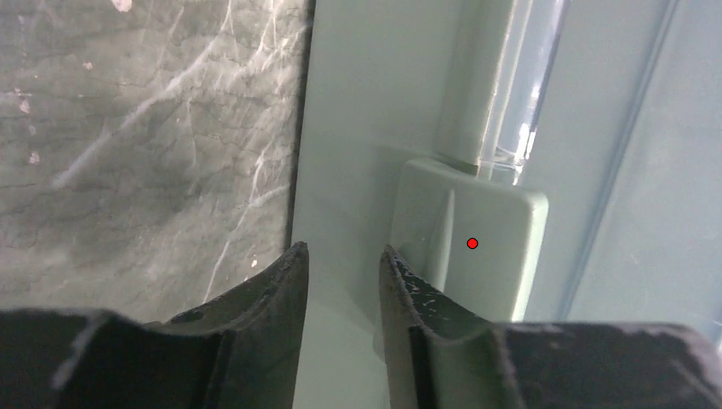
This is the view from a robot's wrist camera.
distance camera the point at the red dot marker Somewhere near 0.120 m.
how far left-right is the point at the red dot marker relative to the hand 0.043 m to the right.
